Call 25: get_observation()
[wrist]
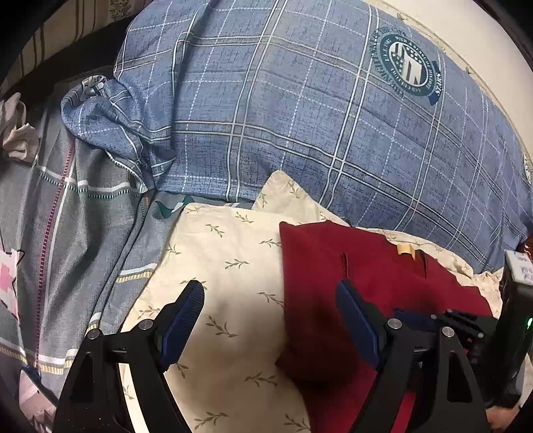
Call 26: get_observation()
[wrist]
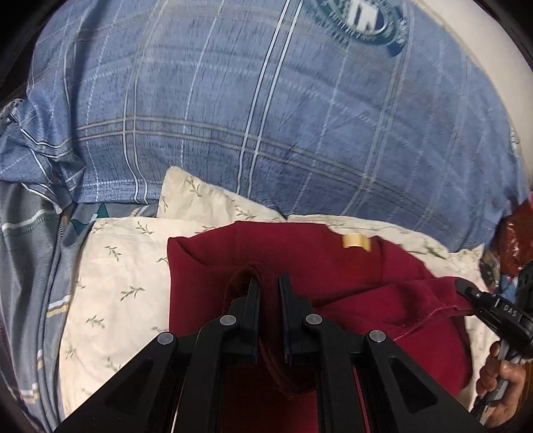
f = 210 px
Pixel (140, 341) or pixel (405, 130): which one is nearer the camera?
pixel (140, 341)

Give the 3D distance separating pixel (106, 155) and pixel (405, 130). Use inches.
14.2

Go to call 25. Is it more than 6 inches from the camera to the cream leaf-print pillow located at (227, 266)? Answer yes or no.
Yes.

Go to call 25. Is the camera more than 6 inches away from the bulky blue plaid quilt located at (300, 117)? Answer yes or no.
Yes.

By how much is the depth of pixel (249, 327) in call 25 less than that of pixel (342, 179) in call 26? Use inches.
2.7

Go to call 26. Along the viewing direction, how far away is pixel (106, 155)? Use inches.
6.8

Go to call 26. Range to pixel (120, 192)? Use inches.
8.2

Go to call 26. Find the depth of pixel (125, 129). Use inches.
6.3

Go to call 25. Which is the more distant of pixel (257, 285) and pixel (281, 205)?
pixel (281, 205)

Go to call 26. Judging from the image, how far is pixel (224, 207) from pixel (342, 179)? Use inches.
5.3

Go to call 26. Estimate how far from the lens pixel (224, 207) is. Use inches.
8.6

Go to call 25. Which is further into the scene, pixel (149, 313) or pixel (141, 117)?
pixel (141, 117)

